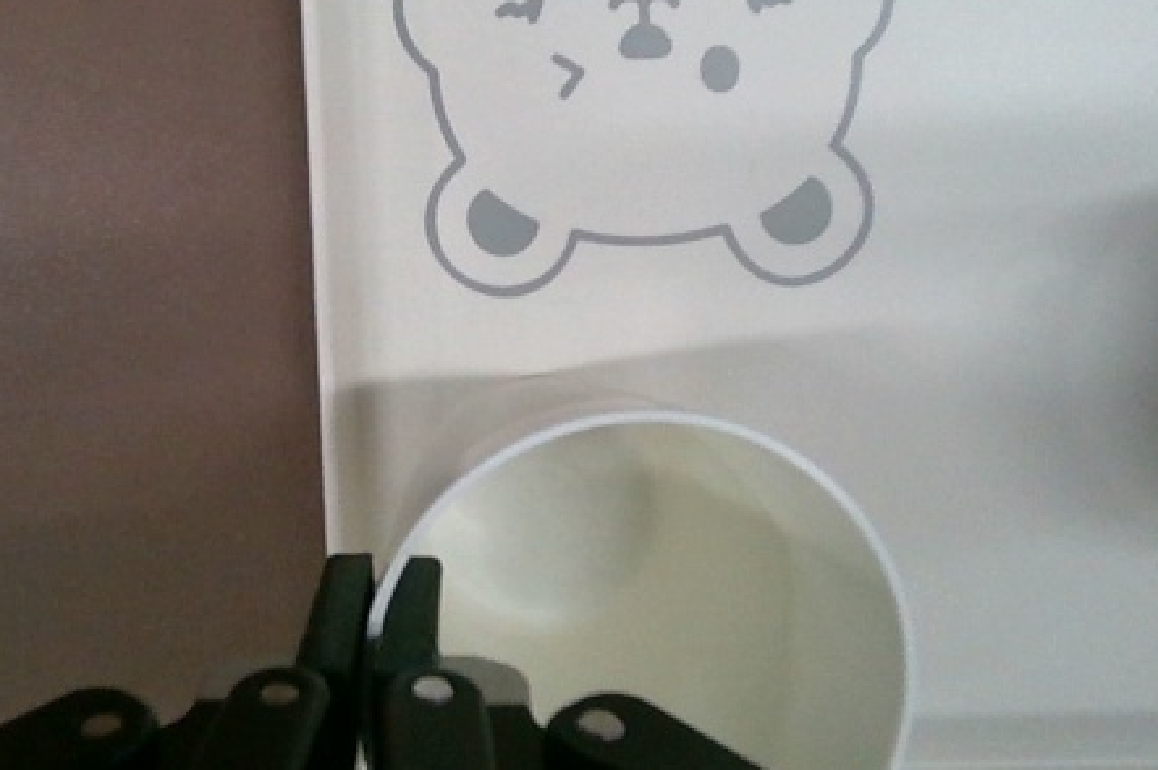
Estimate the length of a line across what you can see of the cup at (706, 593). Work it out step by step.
True size ≈ 7.7 cm
Edges: (419, 503), (911, 658)
Size in pixels = √((911 − 419)² + (658 − 503)²) = 516 px
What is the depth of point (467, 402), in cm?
21.8
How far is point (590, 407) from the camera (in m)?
0.188
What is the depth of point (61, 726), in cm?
11.0
